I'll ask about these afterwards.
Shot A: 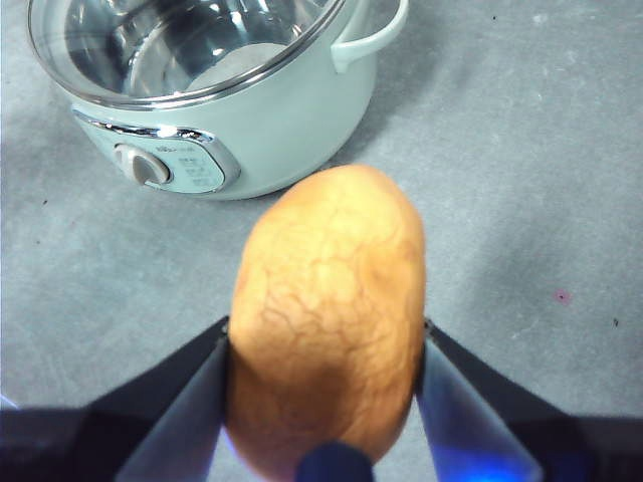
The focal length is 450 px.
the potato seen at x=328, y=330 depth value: 9.4 centimetres
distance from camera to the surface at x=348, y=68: 31.8 centimetres
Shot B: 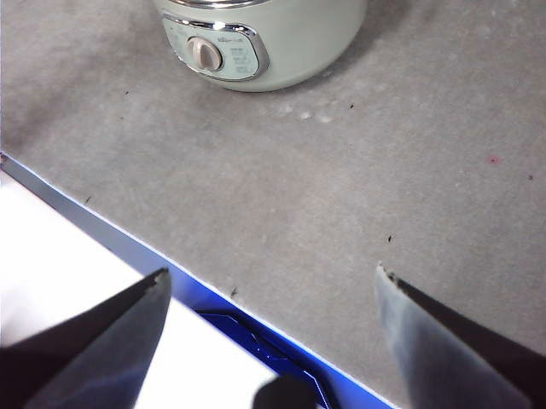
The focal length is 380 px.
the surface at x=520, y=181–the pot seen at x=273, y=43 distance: 27.7 centimetres
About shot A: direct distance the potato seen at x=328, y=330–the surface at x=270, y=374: 1.6 centimetres
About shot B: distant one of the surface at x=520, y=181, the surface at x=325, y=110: the surface at x=325, y=110
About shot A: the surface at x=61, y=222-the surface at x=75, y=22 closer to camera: the surface at x=75, y=22
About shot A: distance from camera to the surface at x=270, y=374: 9.6 centimetres
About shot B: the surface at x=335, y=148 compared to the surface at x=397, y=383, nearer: the surface at x=397, y=383
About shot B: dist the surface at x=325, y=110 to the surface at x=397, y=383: 29.0 centimetres
